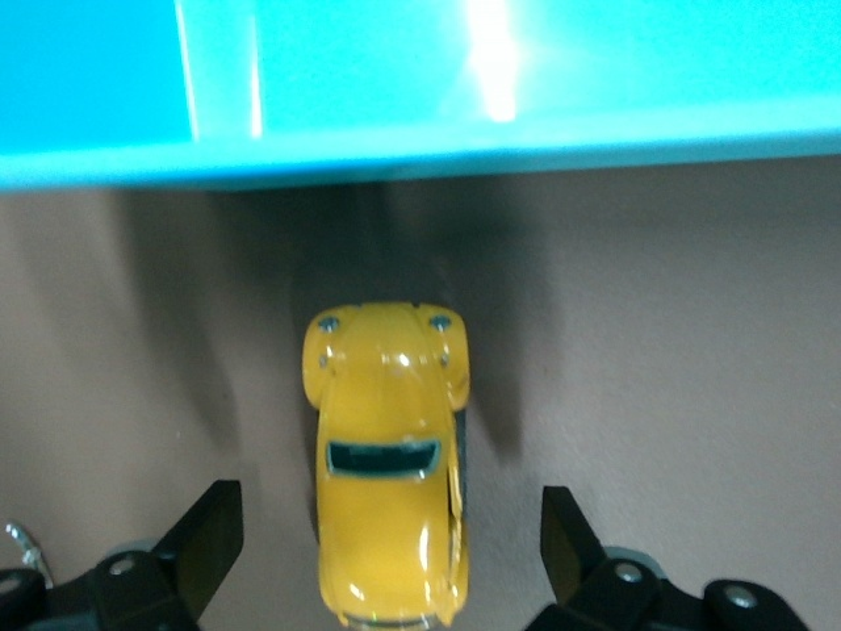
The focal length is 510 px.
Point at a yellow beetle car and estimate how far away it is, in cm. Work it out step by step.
Location: (386, 367)
Endpoints: (316, 466), (463, 466)
Size in pixels = 463 − 316 = 147 px
True size ≈ 4.0 cm
Depth = focal length × true size / size in pixels = 510 × 4.0 / 147 = 13.9 cm
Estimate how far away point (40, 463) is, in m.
0.171
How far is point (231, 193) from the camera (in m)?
0.154
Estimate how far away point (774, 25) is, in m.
0.143
